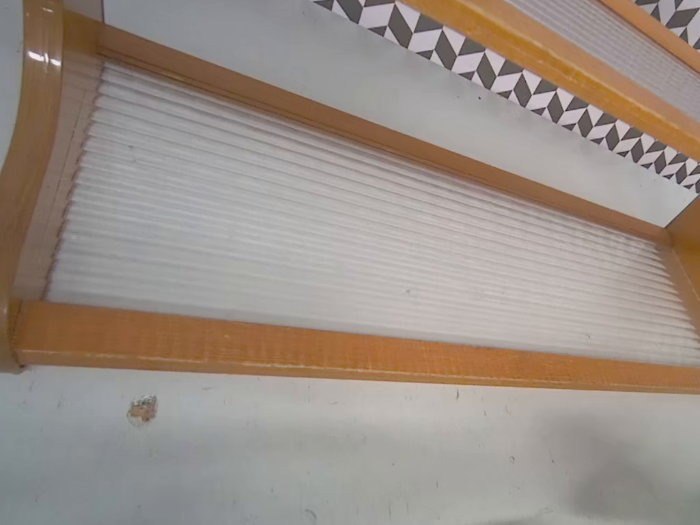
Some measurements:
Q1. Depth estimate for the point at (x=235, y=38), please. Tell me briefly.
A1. I'd estimate 393 millimeters.

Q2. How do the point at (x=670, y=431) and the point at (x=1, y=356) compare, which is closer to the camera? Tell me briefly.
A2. Should be the point at (x=1, y=356).

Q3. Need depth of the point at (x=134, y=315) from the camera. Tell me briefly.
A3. The camera is 203 millimeters from the point at (x=134, y=315).

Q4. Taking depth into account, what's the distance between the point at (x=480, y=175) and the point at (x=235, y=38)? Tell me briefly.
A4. They're about 204 millimeters apart.

